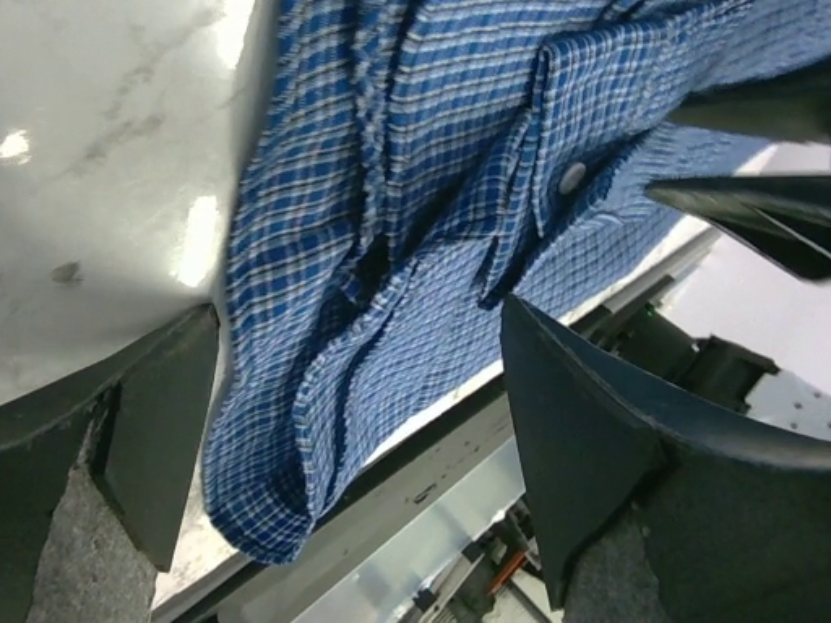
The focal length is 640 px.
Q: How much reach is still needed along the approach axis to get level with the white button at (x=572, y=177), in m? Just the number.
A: 0.08
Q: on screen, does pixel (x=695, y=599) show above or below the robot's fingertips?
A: below
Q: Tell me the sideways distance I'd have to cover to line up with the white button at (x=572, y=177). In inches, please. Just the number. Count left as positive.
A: -3
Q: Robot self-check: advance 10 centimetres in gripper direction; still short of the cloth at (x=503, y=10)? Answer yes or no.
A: no
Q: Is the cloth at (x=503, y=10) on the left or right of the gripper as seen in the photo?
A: right
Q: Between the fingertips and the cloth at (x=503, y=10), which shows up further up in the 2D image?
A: the cloth at (x=503, y=10)
